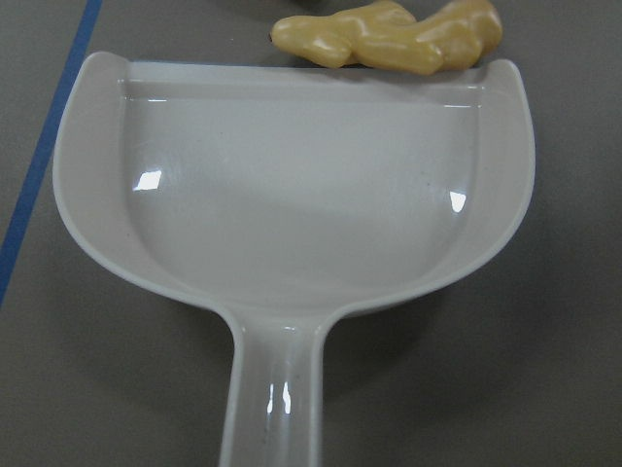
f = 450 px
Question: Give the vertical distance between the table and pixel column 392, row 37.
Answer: ~2.7 centimetres.

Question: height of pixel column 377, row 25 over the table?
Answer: ~2.7 centimetres.

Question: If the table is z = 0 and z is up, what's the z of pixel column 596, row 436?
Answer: ~0.0 centimetres.

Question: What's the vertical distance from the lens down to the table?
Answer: ~22.4 centimetres.

